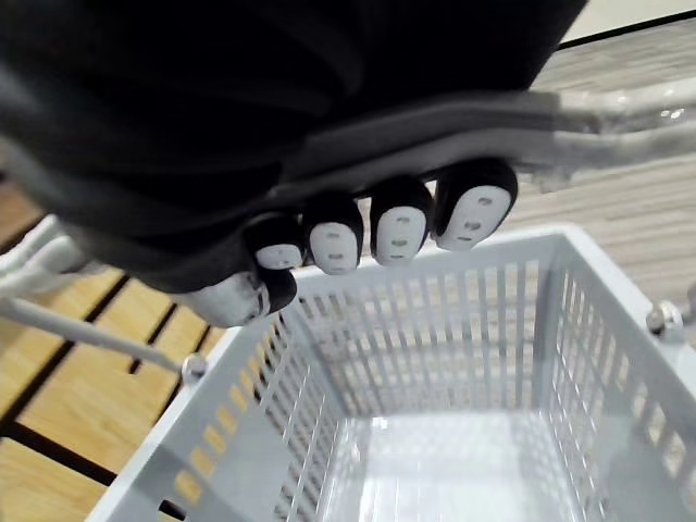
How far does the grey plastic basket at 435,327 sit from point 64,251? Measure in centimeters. Roughly 28.2 centimeters.
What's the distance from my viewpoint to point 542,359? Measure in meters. Its depth is about 0.293 meters.
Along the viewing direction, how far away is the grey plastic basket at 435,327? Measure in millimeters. It's about 310 millimeters away.
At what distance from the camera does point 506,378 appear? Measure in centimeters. I'd estimate 32.2 centimeters.
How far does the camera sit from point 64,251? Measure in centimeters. 9.0 centimeters from the camera.
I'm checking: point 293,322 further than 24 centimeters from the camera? yes
